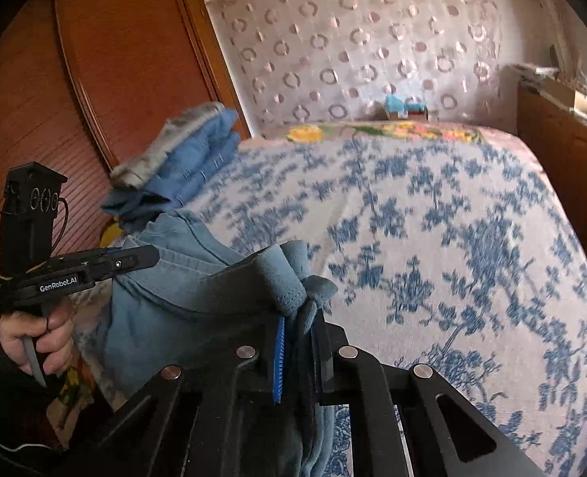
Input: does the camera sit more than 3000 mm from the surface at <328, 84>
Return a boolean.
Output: false
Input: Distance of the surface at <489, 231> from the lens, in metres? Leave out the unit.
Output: 0.188
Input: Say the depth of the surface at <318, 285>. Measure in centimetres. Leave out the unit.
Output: 12.3
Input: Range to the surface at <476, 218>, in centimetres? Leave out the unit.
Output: 20.4
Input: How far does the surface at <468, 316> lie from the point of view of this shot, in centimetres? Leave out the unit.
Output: 14.0
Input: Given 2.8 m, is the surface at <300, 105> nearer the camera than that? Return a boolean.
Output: true
